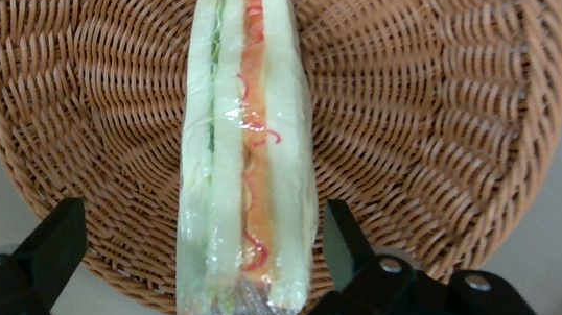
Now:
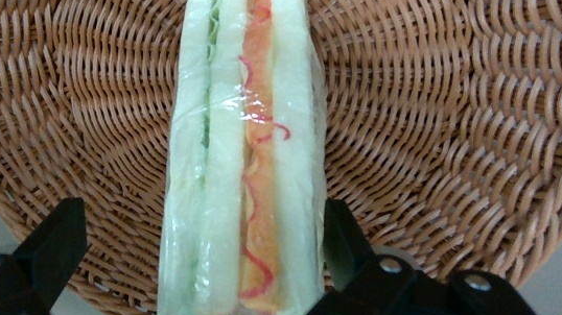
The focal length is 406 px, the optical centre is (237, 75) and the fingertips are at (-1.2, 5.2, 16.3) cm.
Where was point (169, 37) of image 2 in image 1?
[177, 52]
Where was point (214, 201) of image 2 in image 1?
[219, 195]
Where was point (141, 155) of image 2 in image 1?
[155, 157]
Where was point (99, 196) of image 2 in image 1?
[119, 194]
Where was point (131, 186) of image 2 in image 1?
[146, 184]
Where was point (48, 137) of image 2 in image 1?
[72, 142]
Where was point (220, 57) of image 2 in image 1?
[222, 75]
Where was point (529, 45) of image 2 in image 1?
[486, 55]
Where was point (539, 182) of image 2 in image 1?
[497, 172]
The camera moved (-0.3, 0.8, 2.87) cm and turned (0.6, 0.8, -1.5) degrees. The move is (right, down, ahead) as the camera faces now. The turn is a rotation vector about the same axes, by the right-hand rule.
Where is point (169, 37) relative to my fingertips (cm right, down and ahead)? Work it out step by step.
Match in image 1: (177, 52)
Lens distortion: small
Without the rotation = (177, 52) rotated by (-0.6, -0.8, 1.5) degrees = (172, 55)
Parallax in y = 55 - 37 = 18 px
Pixels from centre = 55 - 75 = -20 px
Depth = (focal length * move down - pixels from centre * move ahead) / parallax = (406 * 0.8 - (-20) * 2.87) / 18 = (324.8 - (-57.4)) / 18 = 382.2 / 18 = 21.2 cm
Right of the camera = (x - centre x) * depth / focal length = (169 - 237) * 21.2 / 406 = -3.6 cm
Down from the camera = (y - centre y) * depth / focal length = (37 - 75) * 21.2 / 406 = -2.0 cm
Offset = (right, down, depth) - fingertips = (-3.6, -2.0, 21.2) - (-1.2, 5.2, 16.3) = (-2.4, -7.2, 4.9) cm
Between the fingers? no
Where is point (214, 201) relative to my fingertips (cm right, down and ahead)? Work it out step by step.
Match in image 1: (219, 195)
Lens distortion: small
Without the rotation = (219, 195) rotated by (-0.6, -0.8, 1.5) degrees = (210, 199)
Parallax in x = 210 - 214 = -4 px, too small to triangulate
Depth: about 12.6 cm
Right of the camera = (x - centre x) * depth / focal length = (214 - 237) * 12.6 / 406 = -0.7 cm
Down from the camera = (y - centre y) * depth / focal length = (201 - 75) * 12.6 / 406 = 3.9 cm
Offset = (right, down, depth) - fingertips = (-0.7, 3.9, 12.6) - (-1.2, 5.2, 16.3) = (0.5, -1.3, -3.7) cm
Between the fingers? no
